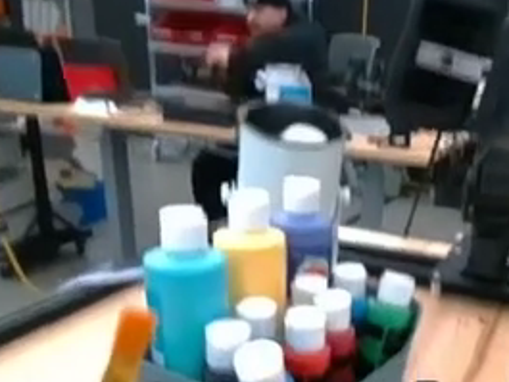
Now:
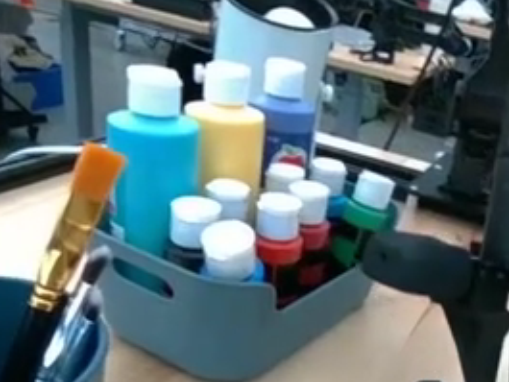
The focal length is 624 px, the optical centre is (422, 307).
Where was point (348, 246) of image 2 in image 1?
[375, 345]
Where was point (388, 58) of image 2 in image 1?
[405, 141]
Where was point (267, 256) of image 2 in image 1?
[297, 369]
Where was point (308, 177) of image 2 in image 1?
[331, 286]
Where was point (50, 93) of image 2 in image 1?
[95, 208]
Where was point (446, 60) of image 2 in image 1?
[460, 137]
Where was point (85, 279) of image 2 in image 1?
out of view
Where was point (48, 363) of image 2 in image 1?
out of view
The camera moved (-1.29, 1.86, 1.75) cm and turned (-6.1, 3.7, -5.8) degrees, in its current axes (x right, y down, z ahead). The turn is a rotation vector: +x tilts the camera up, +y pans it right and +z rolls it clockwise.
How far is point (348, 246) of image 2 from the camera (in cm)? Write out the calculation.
In image 1: (375, 345)
Lens distortion: small
Corrected for the turn = (375, 345) rotated by (6.1, -3.7, 5.8) degrees = (334, 272)
Disparity in y = 272 - 246 = 26 px
Pixels from centre = 272 - 307 = -35 px
Depth = (focal length * move down - pixels from centre * move ahead) / disparity = (624 * 1.86 - (-35) * 1.75) / 26 = (1160.64 - (-61.25)) / 26 = 1221.89 / 26 = 47.0 cm
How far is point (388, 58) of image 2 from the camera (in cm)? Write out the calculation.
In image 1: (405, 141)
Lens distortion: small
Corrected for the turn = (405, 141) rotated by (6.1, -3.7, 5.8) degrees = (384, 64)
Disparity in y = 64 - 58 = 6 px, too small to triangulate
Depth by eye ~ 199.3 cm
